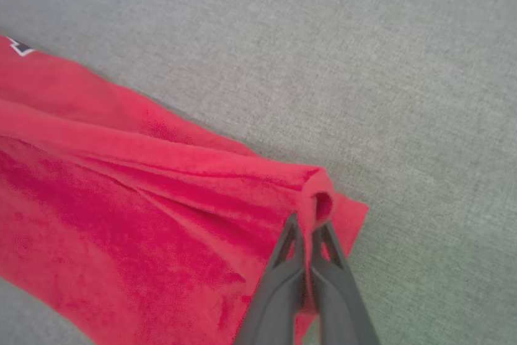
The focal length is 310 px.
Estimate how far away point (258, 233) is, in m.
0.15
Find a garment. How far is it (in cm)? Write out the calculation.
Position in the image: (116, 208)
Edge pixels: (42, 300), (138, 94)
Size in the image = √((138 − 42)² + (300 − 94)²) = 227 px
True size ≈ 12.5 cm
Depth = focal length × true size ÷ size in the image = 310 × 12.5 ÷ 227 = 17.1 cm
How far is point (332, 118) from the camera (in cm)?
18.3
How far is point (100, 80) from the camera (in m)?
0.19
